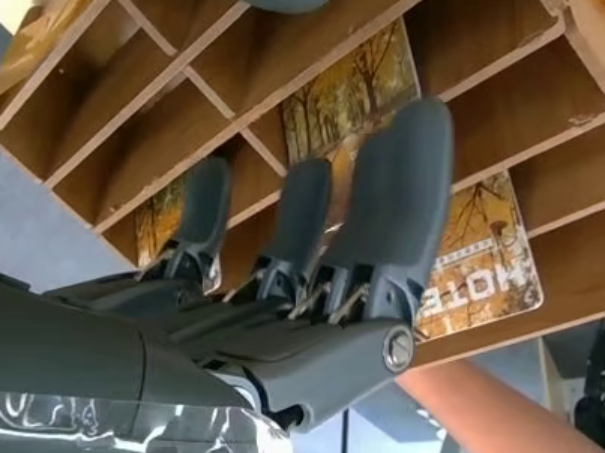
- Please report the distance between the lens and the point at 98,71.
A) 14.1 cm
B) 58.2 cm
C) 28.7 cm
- C
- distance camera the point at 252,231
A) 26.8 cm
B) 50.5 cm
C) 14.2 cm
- A
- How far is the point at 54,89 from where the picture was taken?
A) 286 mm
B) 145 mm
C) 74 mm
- A
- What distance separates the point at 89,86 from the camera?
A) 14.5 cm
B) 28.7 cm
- B
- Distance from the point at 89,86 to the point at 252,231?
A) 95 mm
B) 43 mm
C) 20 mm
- A
